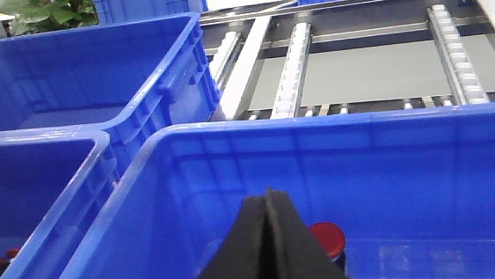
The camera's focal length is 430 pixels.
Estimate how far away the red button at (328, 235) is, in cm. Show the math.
True size ≈ 3.3 cm
Endpoints: (319, 222), (341, 252)
Size in pixels = √((341 − 319)² + (252 − 222)²) = 37 px
Distance = focal length × true size / size in pixels = 430 × 3.3 / 37 = 38.4 cm
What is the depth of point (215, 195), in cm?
46.8
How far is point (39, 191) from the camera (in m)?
0.517
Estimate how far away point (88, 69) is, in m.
0.815
